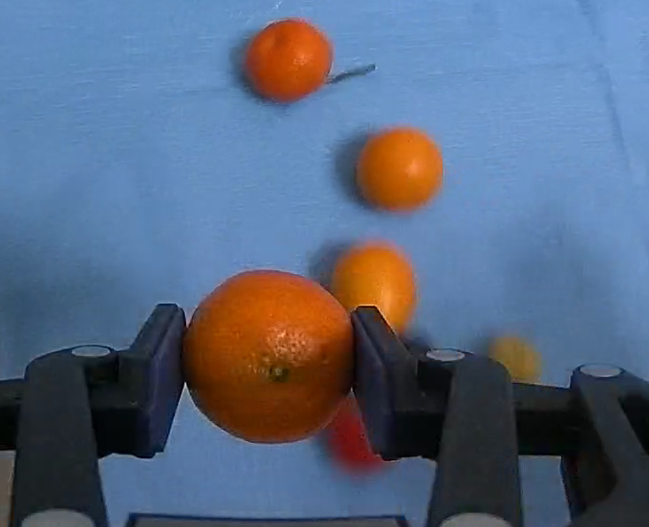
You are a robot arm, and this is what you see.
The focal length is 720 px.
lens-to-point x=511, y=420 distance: 8.7 centimeters
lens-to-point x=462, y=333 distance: 30.9 centimeters
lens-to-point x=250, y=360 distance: 12.7 centimeters
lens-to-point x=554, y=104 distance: 35.0 centimeters
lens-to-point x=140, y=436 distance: 10.0 centimeters
